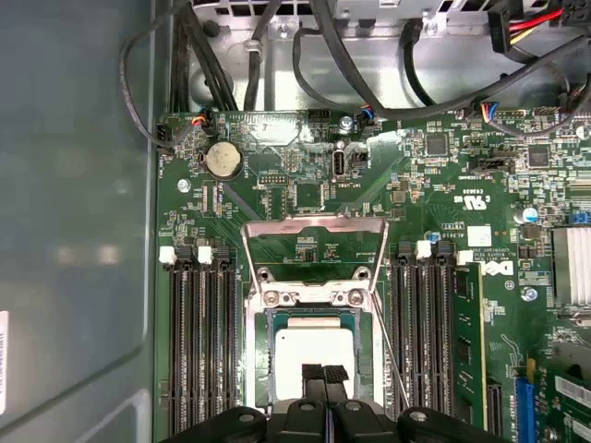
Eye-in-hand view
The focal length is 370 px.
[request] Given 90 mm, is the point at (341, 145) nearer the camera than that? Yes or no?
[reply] No
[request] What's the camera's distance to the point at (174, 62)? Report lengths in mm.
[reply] I'd estimate 232 mm.
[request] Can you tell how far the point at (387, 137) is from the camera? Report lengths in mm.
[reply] Roughly 212 mm.
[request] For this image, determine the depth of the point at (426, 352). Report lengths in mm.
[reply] Depth: 200 mm.
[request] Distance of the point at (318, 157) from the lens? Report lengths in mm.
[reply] 212 mm, roughly.
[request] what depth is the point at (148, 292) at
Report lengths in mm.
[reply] 203 mm.
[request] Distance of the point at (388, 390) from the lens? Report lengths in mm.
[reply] I'd estimate 200 mm.
